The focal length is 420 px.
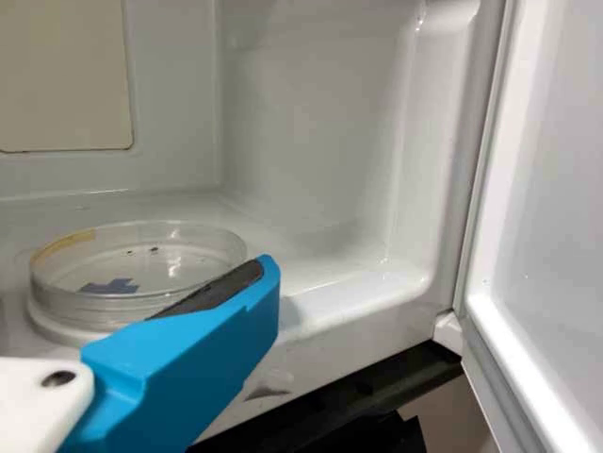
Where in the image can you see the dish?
(137,256)

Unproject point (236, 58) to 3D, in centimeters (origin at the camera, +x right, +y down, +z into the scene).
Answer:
(-5.4, -14.2, 36.1)

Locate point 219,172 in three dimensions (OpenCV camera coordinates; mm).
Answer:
(-80, -52, 415)

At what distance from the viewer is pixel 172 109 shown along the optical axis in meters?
0.38

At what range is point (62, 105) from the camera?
13.43 inches

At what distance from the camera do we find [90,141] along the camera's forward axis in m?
0.36

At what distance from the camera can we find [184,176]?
40.2 centimetres

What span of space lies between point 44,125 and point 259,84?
17.5 centimetres

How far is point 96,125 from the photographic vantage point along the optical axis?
357 millimetres

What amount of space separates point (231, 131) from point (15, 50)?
17.1cm

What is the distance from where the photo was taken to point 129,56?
0.35 m

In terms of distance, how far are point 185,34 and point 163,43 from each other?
20 millimetres

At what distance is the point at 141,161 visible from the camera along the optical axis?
382 millimetres

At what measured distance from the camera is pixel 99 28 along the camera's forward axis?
1.088 ft

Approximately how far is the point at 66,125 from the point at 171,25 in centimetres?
12.0
